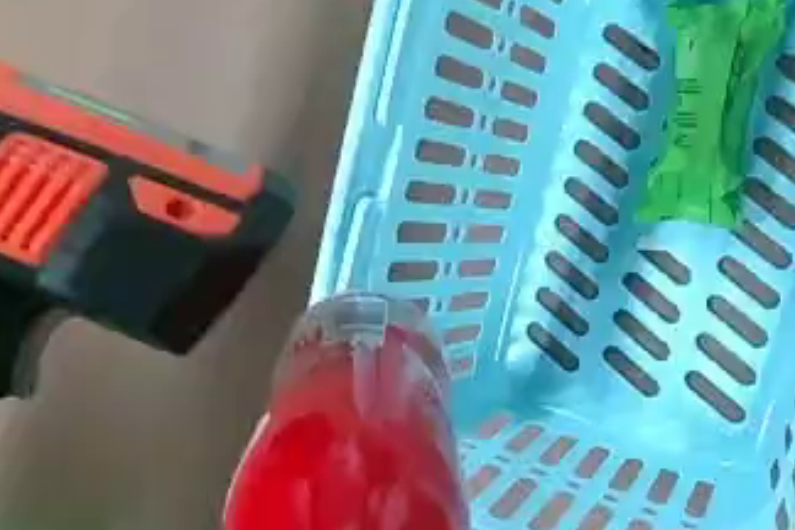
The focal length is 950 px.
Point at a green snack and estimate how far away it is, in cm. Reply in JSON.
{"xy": [729, 38], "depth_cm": 46.9}
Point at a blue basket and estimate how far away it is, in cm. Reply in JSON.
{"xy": [680, 393], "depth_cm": 53.2}
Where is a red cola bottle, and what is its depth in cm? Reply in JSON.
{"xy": [347, 521], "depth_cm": 16.2}
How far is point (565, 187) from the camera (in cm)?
55.2
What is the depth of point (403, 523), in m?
0.167
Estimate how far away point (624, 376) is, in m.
0.545
